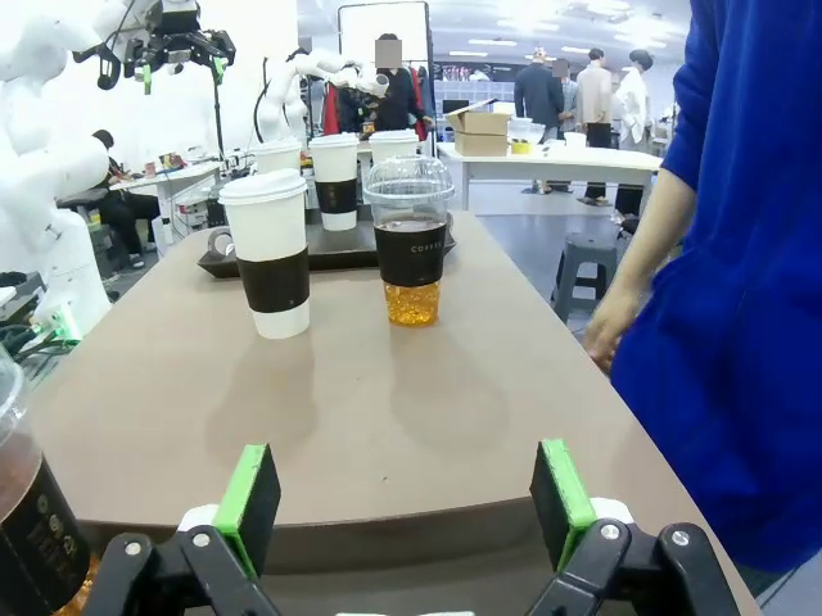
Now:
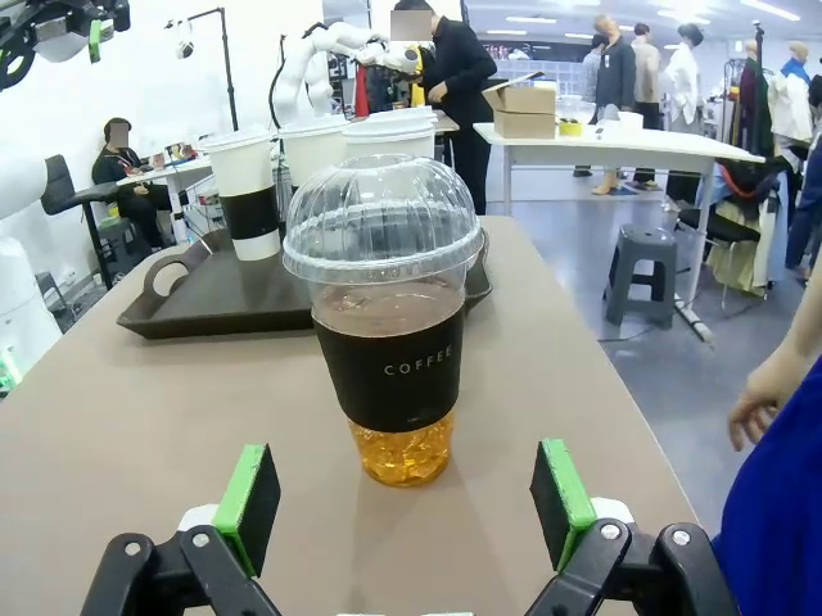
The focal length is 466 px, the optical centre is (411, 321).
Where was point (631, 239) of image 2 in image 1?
[575, 244]
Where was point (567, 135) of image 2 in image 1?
[517, 153]
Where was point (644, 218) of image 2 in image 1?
[593, 231]
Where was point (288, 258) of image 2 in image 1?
[368, 197]
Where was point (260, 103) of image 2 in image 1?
[237, 121]
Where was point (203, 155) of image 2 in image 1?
[192, 165]
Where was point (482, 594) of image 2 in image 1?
[460, 363]
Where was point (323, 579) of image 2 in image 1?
[375, 362]
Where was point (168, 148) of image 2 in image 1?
[161, 157]
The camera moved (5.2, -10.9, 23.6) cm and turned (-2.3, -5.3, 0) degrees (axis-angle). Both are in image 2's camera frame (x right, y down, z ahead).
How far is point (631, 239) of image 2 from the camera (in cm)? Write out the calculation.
Match in image 1: (575, 244)
Lens distortion: too large to triangulate
Depth by eye ≈ 189.1 cm
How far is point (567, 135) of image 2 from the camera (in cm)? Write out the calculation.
Match in image 1: (517, 153)
Lens distortion: too large to triangulate
Depth by eye ≈ 154.6 cm
